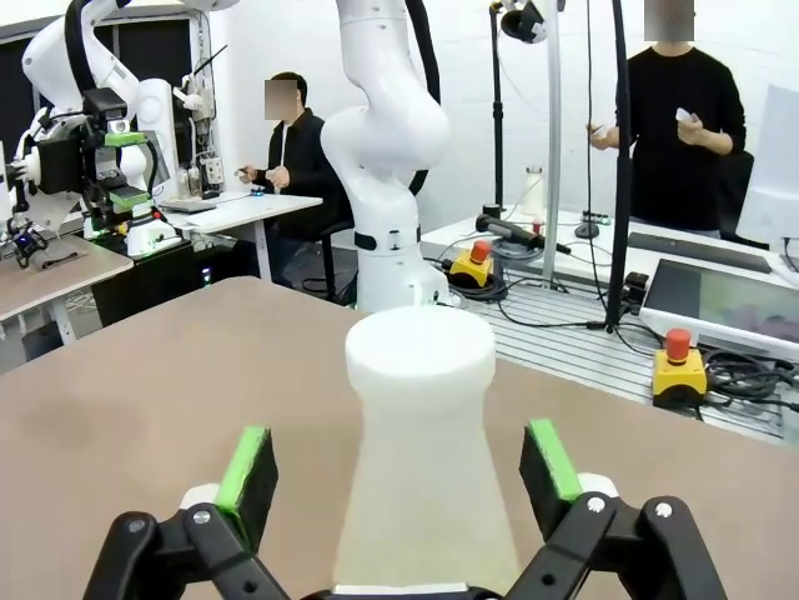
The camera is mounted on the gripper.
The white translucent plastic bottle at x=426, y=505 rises one hundred seventy-one millimetres from the table.
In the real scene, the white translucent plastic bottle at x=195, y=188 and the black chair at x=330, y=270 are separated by one thousand three millimetres, point to point.
